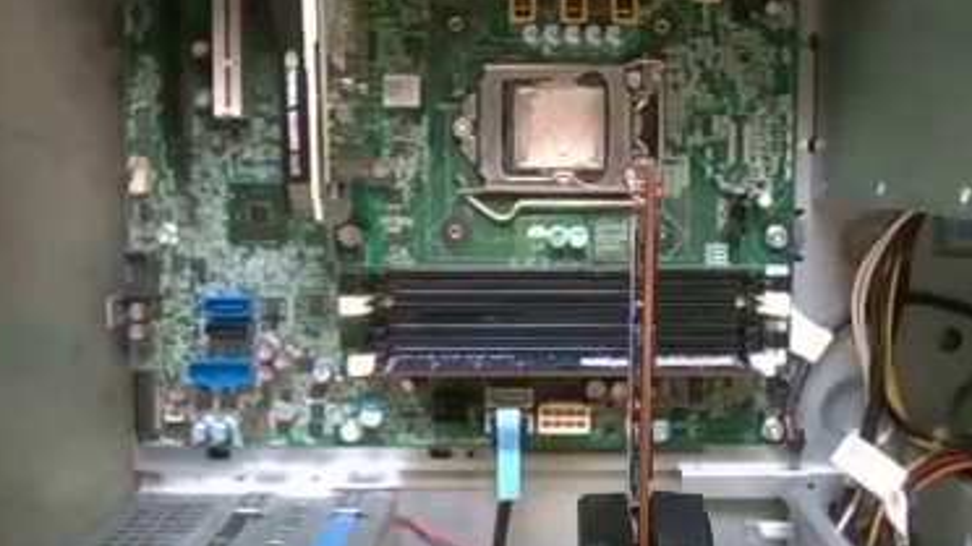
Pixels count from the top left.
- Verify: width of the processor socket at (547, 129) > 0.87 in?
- yes
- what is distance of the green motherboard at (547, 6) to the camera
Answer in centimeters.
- 37.4 cm
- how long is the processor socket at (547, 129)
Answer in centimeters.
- 7.3 cm
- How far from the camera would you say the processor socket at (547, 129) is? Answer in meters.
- 0.374 m
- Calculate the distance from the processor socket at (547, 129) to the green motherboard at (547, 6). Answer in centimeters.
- 4.5 cm
